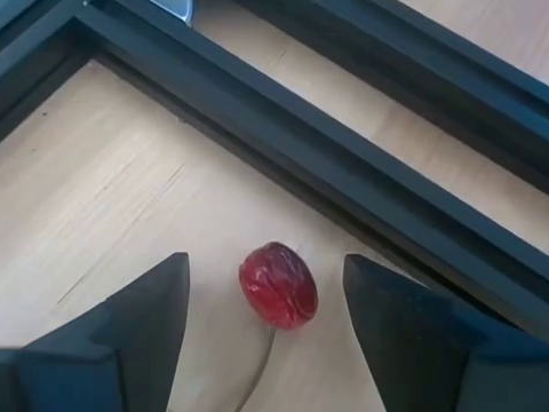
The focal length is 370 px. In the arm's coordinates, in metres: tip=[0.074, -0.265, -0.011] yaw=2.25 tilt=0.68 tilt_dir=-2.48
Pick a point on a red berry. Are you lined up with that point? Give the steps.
Red berry: at (277, 285)
Going straight down, the gripper lands at: (278, 270)
Error right in the image ≈ -0.001 m
Error up in the image ≈ -0.004 m
Image right, in the arm's axes = (cos(yaw), sin(yaw)) = (cos(2.25), sin(2.25)) = (-0.628, 0.778)
Image up, in the arm's axes = (-sin(yaw), cos(yaw)) = (-0.778, -0.628)
Move = error right × image right + error up × image up = -0.001 × (-0.628, 0.778) + (-0.004) × (-0.778, -0.628) = (0.004, 0.002) m
Target = tip + move = (0.074, -0.265) + (0.004, 0.002) = (0.078, -0.263) m
Length of the move = √(0.004² + 0.002²) = 0.004 m
Lined up (within 0.02 m)? 0.004 < 0.02, so yes
